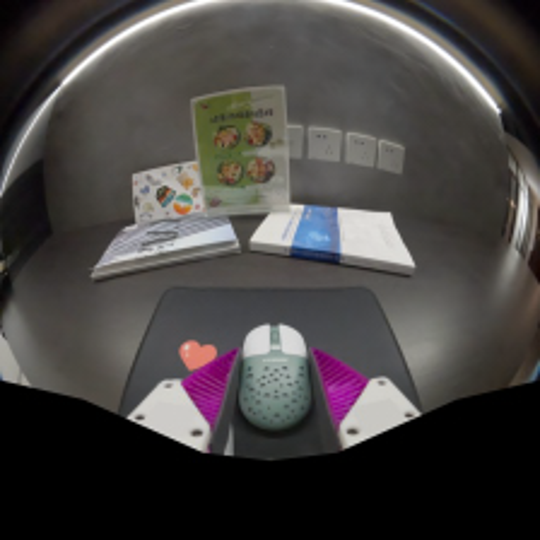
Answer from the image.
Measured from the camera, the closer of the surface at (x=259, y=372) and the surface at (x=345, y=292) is the surface at (x=259, y=372).
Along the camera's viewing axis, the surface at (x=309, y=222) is 42.5cm out.
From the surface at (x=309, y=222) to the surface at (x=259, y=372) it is 33.8cm.
